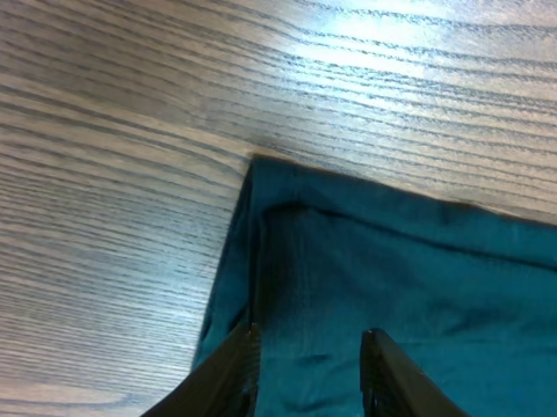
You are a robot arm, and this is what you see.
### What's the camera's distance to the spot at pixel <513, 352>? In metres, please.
Roughly 0.216 metres from the viewpoint.

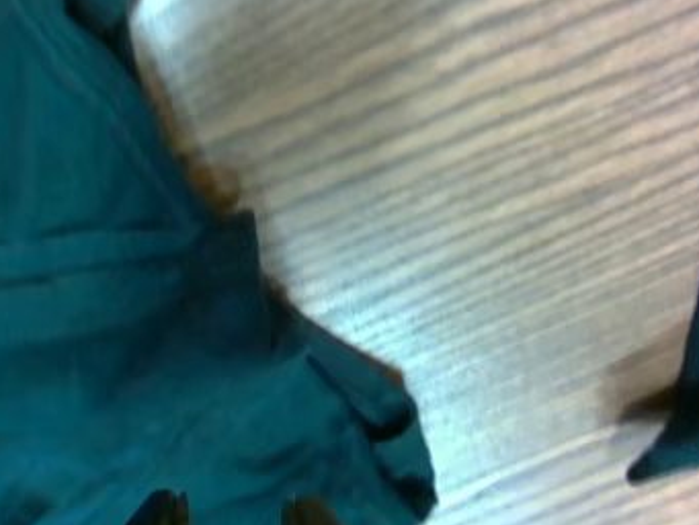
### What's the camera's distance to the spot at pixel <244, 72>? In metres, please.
Roughly 0.185 metres from the viewpoint.

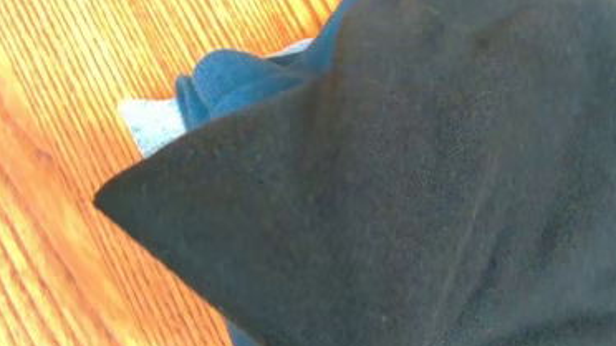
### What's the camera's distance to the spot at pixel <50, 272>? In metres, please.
Roughly 0.216 metres from the viewpoint.

